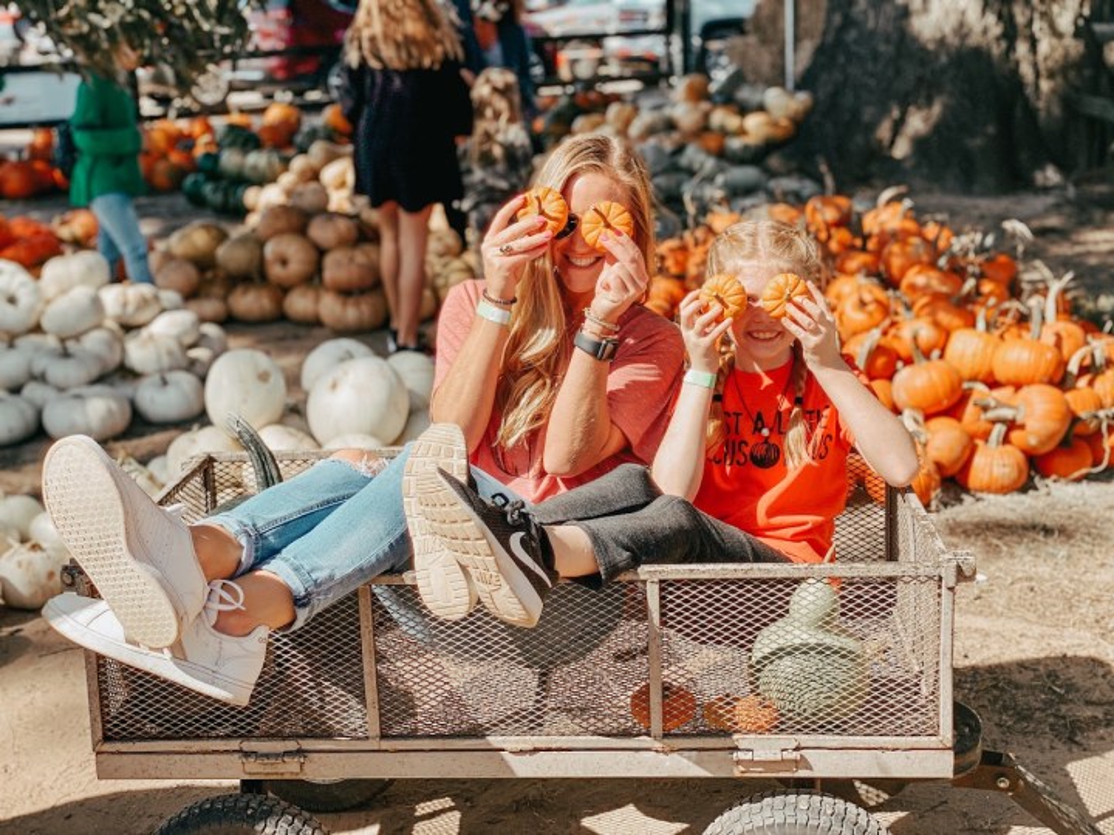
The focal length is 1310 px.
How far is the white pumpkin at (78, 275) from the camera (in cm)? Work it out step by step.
Edges: (38, 281), (108, 266)
Actual size ≈ 38.4 cm
Apparent size = √((108 - 38)² + (281 - 266)²) = 72 px
Distance = focal length × actual size / apparent size = 1310 × 38.4 / 72 = 698.7 cm
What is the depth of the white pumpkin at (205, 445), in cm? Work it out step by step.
Edges: (166, 471), (236, 441)
Actual size ≈ 30.8 cm
Apparent size = √((236 - 166)² + (471 - 441)²) = 76 px
Distance = focal length × actual size / apparent size = 1310 × 30.8 / 76 = 530.9 cm
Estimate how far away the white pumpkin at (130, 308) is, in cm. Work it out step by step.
Edges: (102, 305), (162, 305)
Actual size ≈ 31.6 cm
Apparent size = 162 - 102 = 60 px
Distance = focal length × actual size / apparent size = 1310 × 31.6 / 60 = 689.9 cm
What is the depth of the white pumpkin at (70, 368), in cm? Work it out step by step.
Edges: (40, 375), (100, 360)
Actual size ≈ 30.5 cm
Apparent size = √((100 - 40)² + (375 - 360)²) = 62 px
Distance = focal length × actual size / apparent size = 1310 × 30.5 / 62 = 644.4 cm
